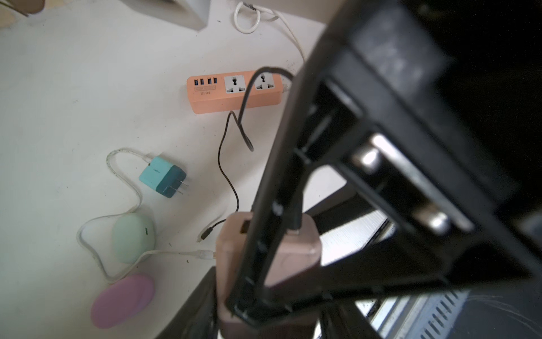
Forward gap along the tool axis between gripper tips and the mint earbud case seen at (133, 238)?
Approx. 110 millimeters.
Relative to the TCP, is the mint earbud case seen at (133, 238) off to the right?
no
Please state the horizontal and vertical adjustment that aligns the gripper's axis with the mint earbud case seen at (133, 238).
Left 168 millimeters, then down 89 millimeters.
